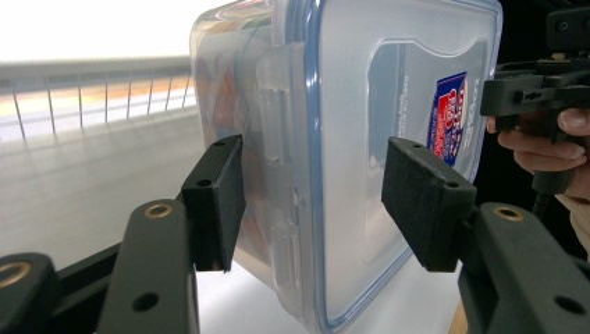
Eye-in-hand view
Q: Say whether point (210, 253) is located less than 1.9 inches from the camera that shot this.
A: No.
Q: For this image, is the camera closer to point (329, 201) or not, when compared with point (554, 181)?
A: Yes.
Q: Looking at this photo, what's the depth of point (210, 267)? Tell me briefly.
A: Looks like 3.3 inches.
